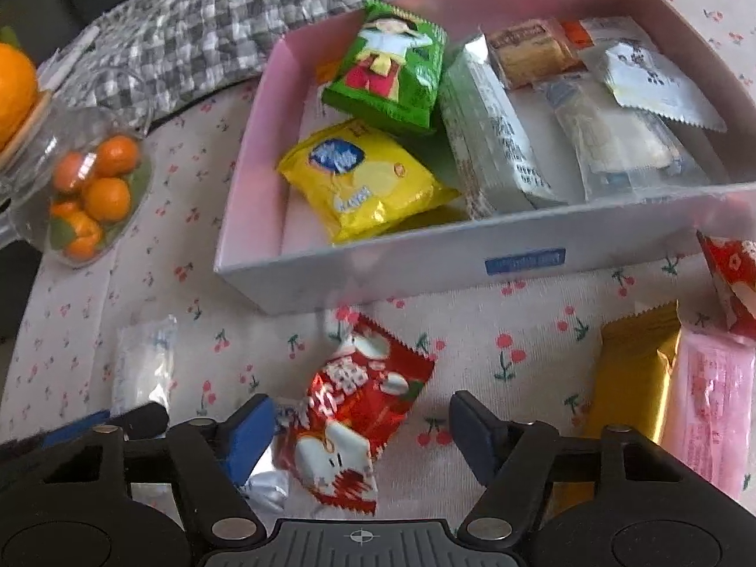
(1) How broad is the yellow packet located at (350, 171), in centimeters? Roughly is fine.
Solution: 5 centimeters, roughly.
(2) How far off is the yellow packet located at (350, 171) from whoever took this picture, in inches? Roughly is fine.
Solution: Depth: 8 inches.
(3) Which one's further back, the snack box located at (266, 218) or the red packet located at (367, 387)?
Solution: Looks like the snack box.
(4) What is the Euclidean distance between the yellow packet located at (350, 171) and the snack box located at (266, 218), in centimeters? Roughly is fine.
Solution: Best guess: 5 centimeters.
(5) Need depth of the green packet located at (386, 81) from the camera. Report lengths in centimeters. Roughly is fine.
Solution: It's 19 centimeters away.
